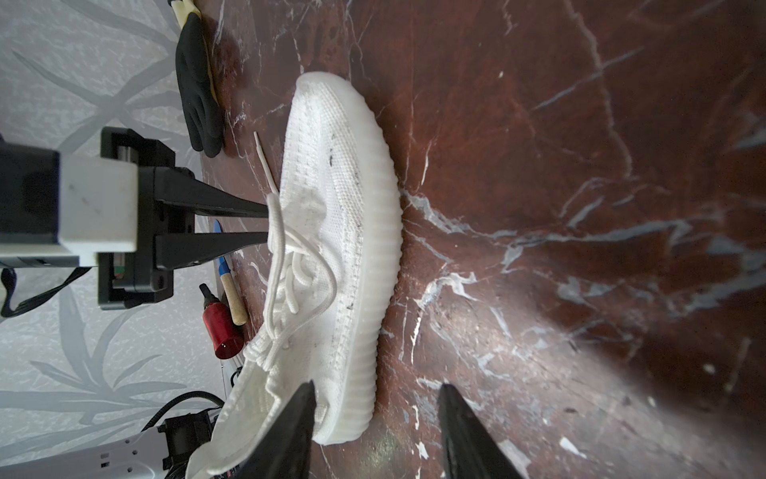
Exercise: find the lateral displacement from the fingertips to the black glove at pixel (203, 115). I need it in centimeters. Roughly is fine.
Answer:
Left by 24cm
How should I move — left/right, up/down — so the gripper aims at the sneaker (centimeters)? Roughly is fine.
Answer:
Left by 2cm, up by 4cm
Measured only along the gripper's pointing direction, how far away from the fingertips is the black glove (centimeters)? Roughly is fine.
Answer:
Around 36cm
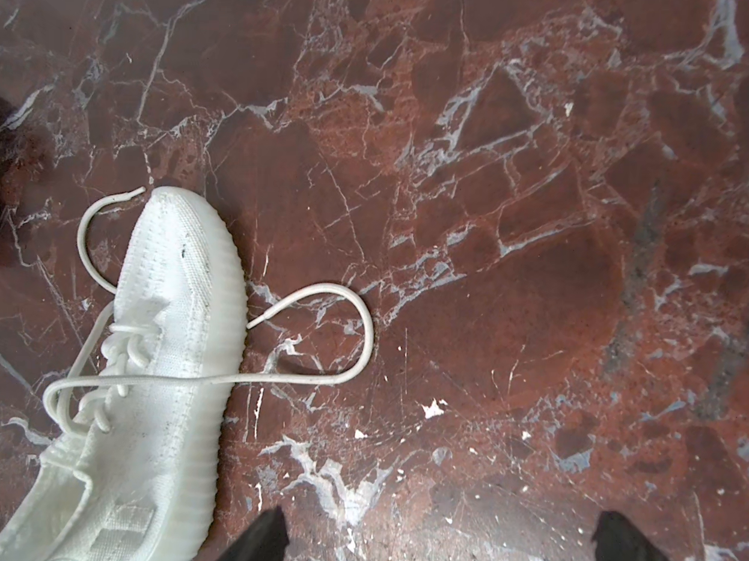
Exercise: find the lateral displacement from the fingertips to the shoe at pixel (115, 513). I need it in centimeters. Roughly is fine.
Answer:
Left by 18cm
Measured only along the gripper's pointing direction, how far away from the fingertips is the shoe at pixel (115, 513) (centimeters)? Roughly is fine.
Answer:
Around 10cm
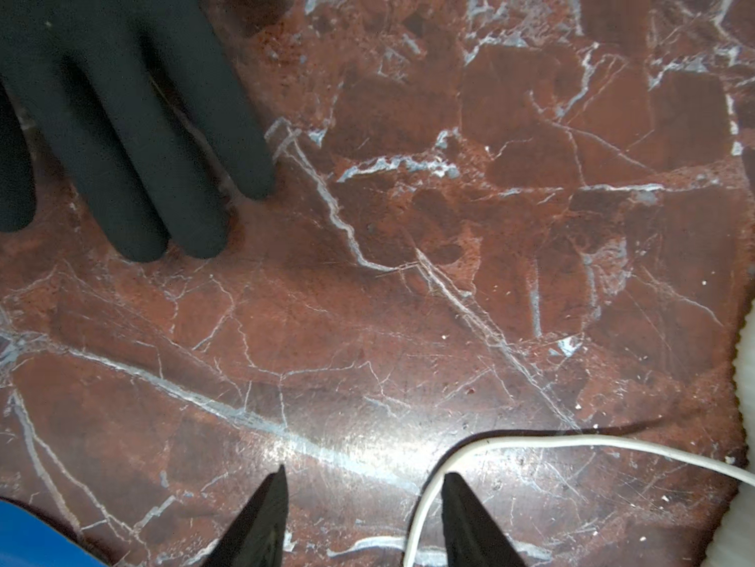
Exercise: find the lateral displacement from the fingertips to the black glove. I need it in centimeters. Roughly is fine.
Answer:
Left by 10cm
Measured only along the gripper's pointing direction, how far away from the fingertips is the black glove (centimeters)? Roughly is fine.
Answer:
Around 8cm
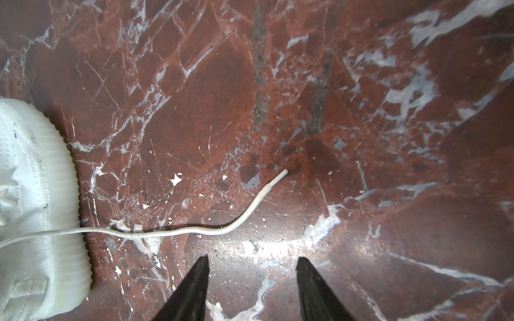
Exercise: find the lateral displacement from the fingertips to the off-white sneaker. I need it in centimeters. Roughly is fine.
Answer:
Left by 22cm
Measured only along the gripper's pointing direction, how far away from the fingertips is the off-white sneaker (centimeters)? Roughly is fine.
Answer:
Around 7cm
